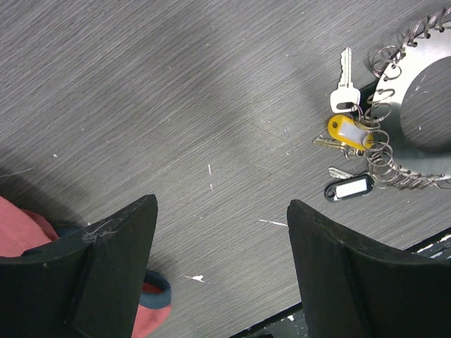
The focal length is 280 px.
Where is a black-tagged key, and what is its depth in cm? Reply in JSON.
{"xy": [359, 186], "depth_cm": 27.2}
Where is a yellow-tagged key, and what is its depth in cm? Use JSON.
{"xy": [342, 128], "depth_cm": 24.7}
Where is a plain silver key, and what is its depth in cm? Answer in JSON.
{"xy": [347, 95], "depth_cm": 24.0}
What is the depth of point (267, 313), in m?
0.328
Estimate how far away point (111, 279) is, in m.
0.092
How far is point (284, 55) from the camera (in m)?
0.226
